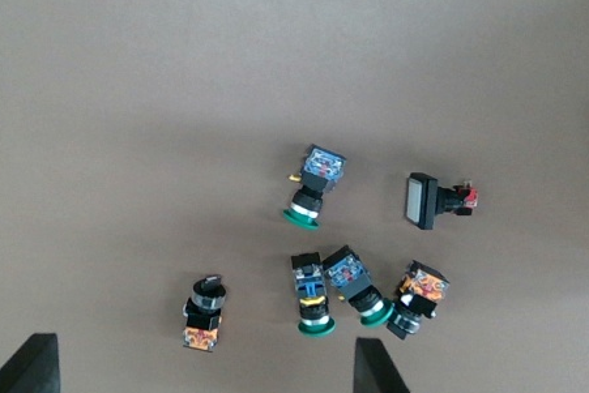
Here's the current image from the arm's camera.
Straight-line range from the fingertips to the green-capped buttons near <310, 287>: 35.1 cm.
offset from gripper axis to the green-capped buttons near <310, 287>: 7.9 cm right, 10.2 cm down.
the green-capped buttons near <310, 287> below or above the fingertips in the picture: Above.
